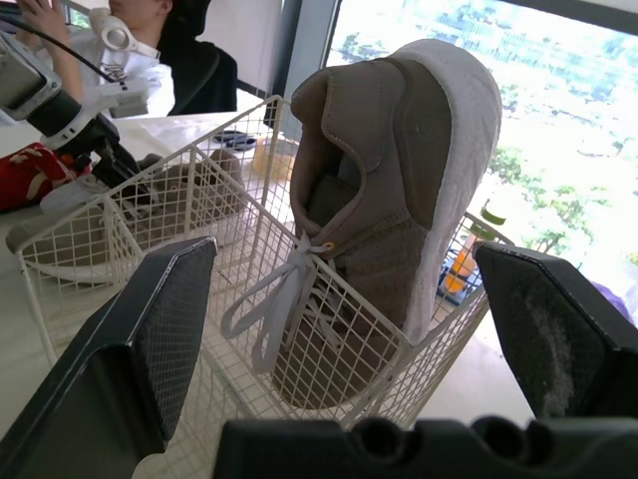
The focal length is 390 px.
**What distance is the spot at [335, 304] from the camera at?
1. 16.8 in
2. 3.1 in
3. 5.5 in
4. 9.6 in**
4. 9.6 in

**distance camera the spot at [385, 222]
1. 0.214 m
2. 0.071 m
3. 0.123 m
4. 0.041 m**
1. 0.214 m

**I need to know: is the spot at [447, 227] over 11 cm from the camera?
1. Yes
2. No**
1. Yes

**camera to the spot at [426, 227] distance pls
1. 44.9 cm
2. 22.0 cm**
2. 22.0 cm

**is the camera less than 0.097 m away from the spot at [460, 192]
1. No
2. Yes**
1. No

